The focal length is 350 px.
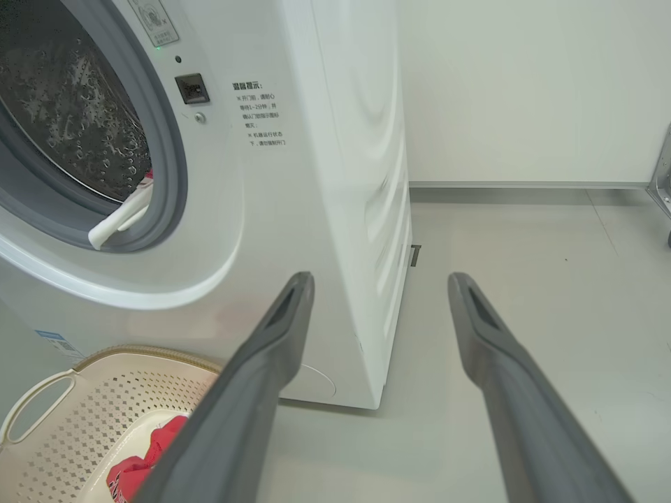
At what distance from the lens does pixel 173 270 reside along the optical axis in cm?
44.6

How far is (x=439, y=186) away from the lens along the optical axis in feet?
3.226

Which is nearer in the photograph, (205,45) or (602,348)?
(205,45)

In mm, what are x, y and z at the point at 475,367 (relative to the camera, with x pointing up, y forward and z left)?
(-30, 85, -37)

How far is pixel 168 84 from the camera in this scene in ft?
0.983

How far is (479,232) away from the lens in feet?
2.913

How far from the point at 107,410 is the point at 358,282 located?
0.486m

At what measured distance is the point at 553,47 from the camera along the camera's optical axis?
70.9 cm

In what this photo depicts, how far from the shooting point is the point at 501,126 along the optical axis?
2.736 ft

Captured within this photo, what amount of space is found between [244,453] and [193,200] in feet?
1.135

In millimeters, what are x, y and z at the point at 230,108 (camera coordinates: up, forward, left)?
(109, 275, 81)

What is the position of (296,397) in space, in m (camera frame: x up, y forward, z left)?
(-0.237, 0.543, 0.066)

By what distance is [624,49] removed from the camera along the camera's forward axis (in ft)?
2.191

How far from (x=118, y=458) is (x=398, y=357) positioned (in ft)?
1.635

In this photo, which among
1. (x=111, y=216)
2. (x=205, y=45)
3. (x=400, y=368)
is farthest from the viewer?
(x=400, y=368)

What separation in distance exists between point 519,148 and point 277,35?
801 millimetres

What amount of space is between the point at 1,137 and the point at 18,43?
139 millimetres

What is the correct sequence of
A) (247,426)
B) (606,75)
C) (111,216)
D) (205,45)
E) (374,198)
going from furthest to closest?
(606,75) → (374,198) → (111,216) → (205,45) → (247,426)

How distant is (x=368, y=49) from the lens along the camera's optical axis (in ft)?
1.413

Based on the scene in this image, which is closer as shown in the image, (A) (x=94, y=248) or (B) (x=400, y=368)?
(A) (x=94, y=248)

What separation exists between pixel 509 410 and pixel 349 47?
14.96 inches

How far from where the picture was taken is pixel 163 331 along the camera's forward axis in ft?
1.659

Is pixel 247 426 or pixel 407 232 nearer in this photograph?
pixel 247 426
